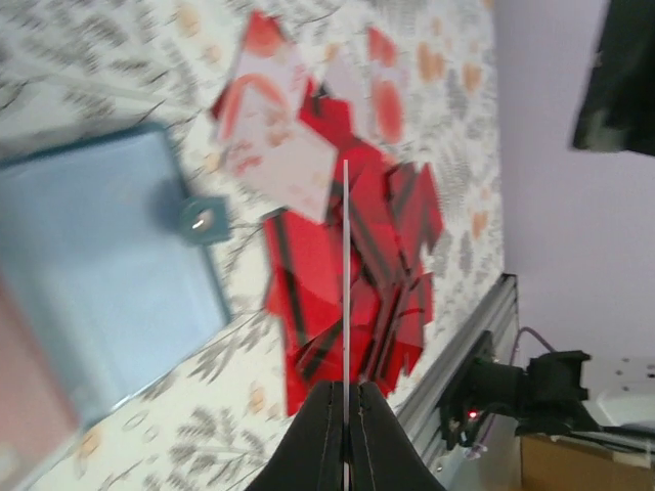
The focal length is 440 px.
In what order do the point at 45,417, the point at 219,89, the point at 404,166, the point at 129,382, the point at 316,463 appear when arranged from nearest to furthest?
the point at 316,463, the point at 45,417, the point at 129,382, the point at 219,89, the point at 404,166

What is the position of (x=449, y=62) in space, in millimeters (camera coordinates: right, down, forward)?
(142, -212, 508)

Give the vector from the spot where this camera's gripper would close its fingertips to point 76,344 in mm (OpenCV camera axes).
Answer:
(-94, 1, 65)

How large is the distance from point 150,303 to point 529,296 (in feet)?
2.551

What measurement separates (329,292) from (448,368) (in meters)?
0.280

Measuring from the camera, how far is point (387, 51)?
37.8cm

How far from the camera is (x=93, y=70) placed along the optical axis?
0.175 meters

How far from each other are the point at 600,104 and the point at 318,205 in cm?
17.7

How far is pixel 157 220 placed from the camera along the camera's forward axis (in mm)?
185

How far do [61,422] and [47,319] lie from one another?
3.7cm

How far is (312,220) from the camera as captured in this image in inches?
11.28

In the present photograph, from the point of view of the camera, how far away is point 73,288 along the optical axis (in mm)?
159

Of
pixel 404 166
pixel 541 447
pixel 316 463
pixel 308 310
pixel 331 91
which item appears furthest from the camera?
pixel 541 447

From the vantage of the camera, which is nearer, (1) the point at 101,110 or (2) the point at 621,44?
(2) the point at 621,44

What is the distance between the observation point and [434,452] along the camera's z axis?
19.13 inches

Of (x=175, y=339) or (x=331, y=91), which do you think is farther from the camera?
(x=331, y=91)

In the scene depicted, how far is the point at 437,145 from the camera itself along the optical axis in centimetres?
47.8

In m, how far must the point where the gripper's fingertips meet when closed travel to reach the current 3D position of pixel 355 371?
0.254

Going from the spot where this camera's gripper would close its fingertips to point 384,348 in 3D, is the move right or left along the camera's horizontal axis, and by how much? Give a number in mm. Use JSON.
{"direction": "right", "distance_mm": 42}

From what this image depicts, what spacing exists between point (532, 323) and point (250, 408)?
72.0 cm

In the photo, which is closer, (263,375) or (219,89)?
(219,89)

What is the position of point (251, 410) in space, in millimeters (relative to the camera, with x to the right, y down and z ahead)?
(-43, 94, 253)

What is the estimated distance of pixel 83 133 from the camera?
0.172 metres

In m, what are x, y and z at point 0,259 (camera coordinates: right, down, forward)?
(-0.103, 0.004, 0.141)

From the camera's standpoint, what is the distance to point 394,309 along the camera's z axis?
1.241 ft

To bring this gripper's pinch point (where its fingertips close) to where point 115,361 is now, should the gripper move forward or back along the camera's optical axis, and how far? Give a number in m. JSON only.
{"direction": "forward", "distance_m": 0.077}
